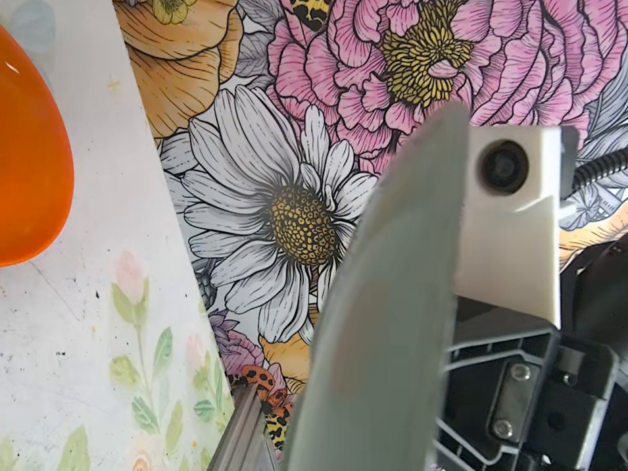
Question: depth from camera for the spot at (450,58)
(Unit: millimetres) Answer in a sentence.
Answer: The distance from the camera to the spot at (450,58) is 499 mm.

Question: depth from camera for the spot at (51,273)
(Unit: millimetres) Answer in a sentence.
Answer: The distance between the lens and the spot at (51,273) is 309 mm.

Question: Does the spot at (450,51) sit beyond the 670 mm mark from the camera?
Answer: No

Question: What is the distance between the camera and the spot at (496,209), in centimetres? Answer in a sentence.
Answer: From the lens, the spot at (496,209) is about 19.6 cm away.

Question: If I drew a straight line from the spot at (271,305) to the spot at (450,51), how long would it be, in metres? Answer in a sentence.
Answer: The distance from the spot at (271,305) to the spot at (450,51) is 0.357 m.

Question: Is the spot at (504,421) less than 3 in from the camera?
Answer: No

